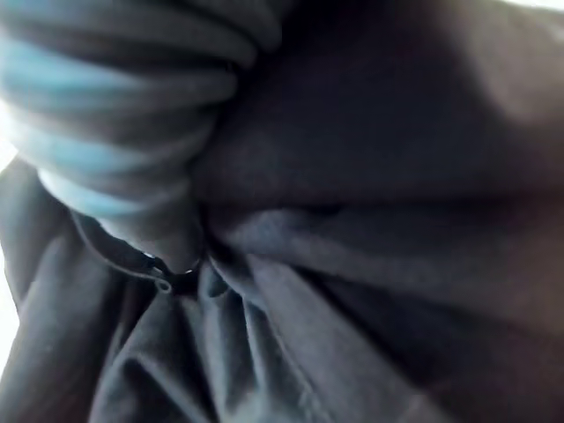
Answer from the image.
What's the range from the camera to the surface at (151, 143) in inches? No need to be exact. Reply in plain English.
The distance between the lens and the surface at (151, 143) is 3 in.
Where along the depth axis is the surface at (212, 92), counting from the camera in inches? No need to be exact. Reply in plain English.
Judging by eye, the surface at (212, 92) is 3 in from the camera.
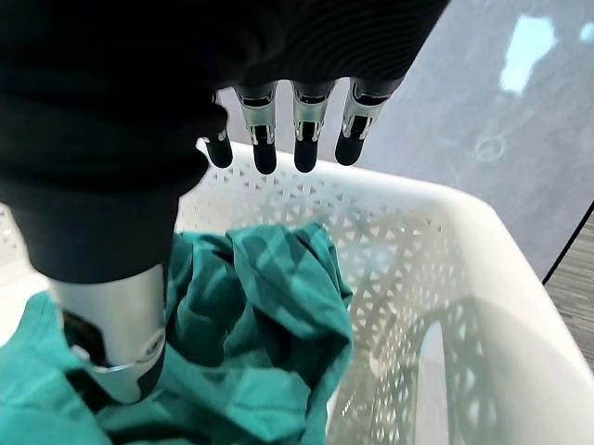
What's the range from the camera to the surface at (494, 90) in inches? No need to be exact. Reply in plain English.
The distance between the lens and the surface at (494, 90) is 15 in.
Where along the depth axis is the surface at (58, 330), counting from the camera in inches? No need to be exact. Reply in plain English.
Judging by eye, the surface at (58, 330) is 4 in from the camera.
